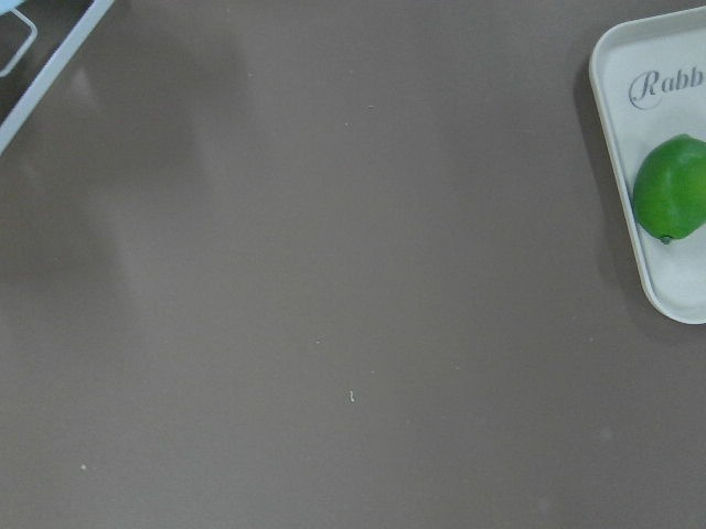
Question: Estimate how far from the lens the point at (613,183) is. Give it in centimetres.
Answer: 36.9 cm

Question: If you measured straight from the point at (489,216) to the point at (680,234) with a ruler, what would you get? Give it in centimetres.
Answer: 12.1 cm

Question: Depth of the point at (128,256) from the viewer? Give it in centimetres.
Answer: 35.7 cm

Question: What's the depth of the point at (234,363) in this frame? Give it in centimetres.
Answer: 35.3 cm

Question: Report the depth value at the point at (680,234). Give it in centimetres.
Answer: 33.2 cm

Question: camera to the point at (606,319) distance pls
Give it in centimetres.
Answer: 36.2 cm

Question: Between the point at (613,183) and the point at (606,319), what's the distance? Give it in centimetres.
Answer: 9.8 cm

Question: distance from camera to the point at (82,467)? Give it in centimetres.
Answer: 34.6 cm

